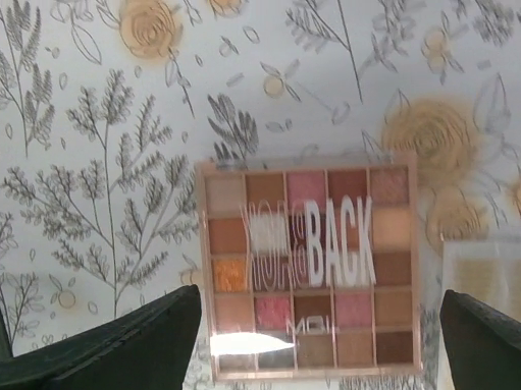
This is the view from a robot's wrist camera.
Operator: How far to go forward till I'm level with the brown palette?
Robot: 5.3cm
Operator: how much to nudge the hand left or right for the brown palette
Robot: 0.4cm to the left
